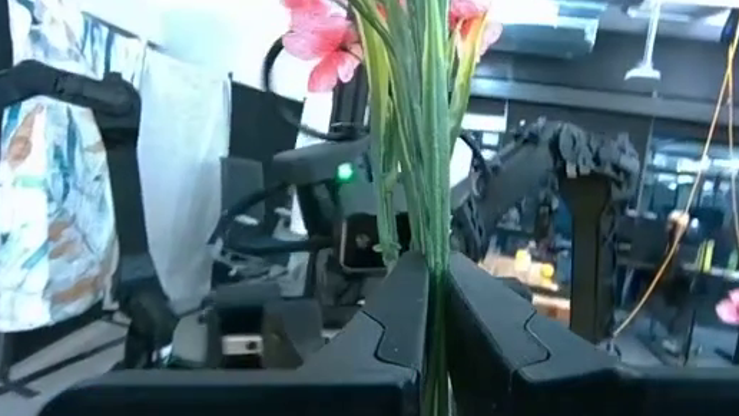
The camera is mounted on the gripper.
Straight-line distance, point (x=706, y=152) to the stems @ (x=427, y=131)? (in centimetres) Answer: 480 cm
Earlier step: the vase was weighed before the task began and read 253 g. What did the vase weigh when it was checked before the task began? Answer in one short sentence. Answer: The vase weighed 253 g.
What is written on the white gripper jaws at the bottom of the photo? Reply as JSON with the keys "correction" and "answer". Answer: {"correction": "The gripper jaws are black, not white.", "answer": "No writing can be seen on them."}
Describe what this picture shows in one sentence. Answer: A black gripper holds green stems with pink flowers at the top, with dark robotic equipment and a cluttered indoor workspace behind.
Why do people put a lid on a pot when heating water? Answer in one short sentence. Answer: A lid keeps the heat in so the water boils sooner.
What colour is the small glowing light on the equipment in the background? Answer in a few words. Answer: Bright green.
